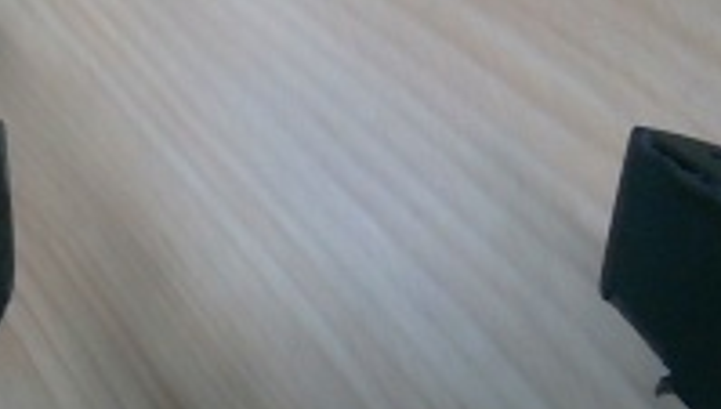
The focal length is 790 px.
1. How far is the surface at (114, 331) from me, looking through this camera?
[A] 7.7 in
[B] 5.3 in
B
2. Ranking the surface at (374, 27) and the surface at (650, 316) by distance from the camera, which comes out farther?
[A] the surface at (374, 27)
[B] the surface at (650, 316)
A
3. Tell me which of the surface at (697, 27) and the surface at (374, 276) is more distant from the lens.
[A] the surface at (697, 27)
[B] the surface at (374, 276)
A
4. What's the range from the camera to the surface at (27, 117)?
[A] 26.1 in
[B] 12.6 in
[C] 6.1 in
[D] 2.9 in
C
